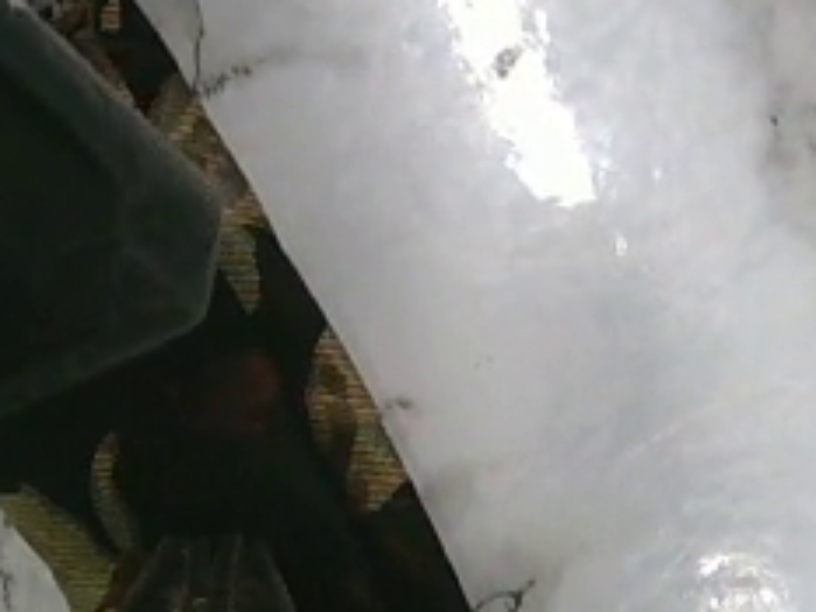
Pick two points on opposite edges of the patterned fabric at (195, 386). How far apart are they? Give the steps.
Physical size ≈ 4.3 cm
Edges: (0, 502), (320, 313)
Apparent size = sqrt((320 - 0)^2 + (502 - 313)^2) = 372 px
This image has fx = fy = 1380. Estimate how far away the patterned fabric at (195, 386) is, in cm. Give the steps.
Distance = focal length * physical size / apparent size = 1380 * 4.3 / 372 = 16.0 cm
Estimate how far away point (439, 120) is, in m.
0.151
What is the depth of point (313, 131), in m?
0.153
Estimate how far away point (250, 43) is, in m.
0.153
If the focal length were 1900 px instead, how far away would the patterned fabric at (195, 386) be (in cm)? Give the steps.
Distance = focal length * physical size / apparent size = 1900 * 4.3 / 372 = 22.0 cm
